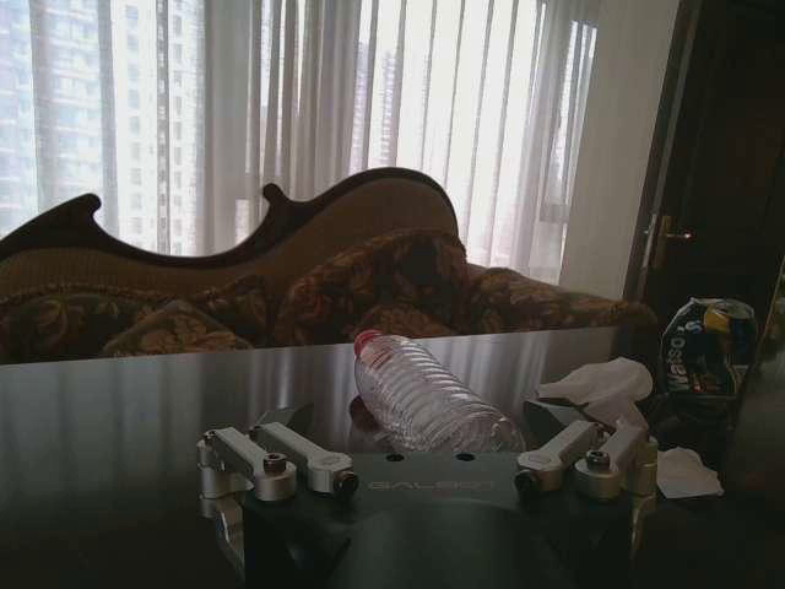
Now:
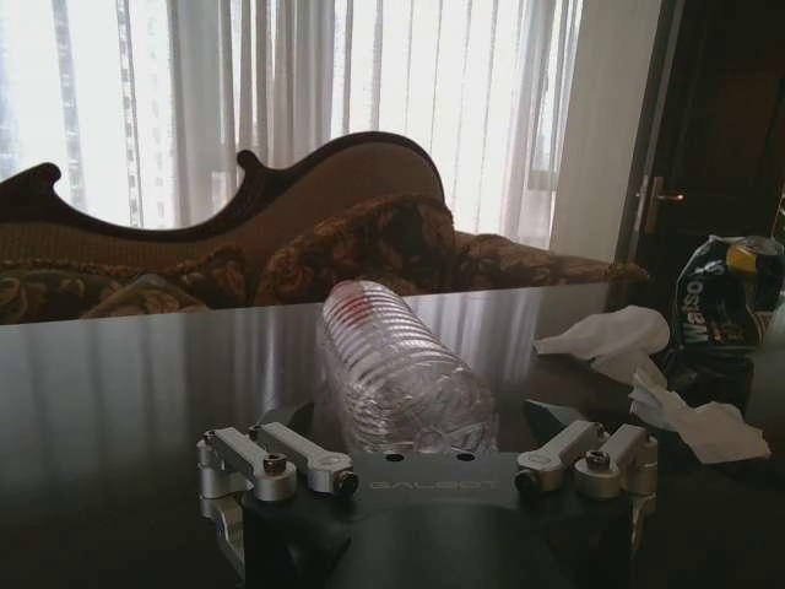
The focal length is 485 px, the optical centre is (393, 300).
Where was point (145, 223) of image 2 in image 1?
[174, 250]
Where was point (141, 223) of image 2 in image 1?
[171, 250]
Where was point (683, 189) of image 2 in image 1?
[691, 228]
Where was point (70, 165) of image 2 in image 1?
[107, 192]
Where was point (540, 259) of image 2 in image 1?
[549, 294]
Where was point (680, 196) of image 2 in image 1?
[688, 235]
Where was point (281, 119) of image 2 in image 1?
[304, 152]
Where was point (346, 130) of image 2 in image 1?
[365, 166]
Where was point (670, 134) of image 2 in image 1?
[678, 174]
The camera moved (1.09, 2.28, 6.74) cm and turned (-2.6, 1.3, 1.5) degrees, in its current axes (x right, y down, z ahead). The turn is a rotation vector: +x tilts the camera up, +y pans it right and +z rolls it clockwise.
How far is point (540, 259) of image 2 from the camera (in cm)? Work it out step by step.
In image 1: (549, 294)
Lens distortion: small
Without the rotation = (549, 294) rotated by (2.6, -1.3, -1.5) degrees = (537, 268)
Parallax in y = 268 - 259 = 9 px, too small to triangulate
Depth by eye ~ 144.0 cm
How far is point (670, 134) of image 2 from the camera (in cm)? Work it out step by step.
In image 1: (678, 174)
Lens distortion: small
Without the rotation = (678, 174) rotated by (2.6, -1.3, -1.5) degrees = (663, 145)
Parallax in y = 145 - 134 = 11 px
Pixels from centre = 145 - 300 = -155 px
Depth = (focal length * move down - pixels from centre * move ahead) / parallax = (485 * 2.28 - (-155) * 6.74) / 11 = (1105.8 - (-1044.7)) / 11 = 2150.5 / 11 = 195.5 cm
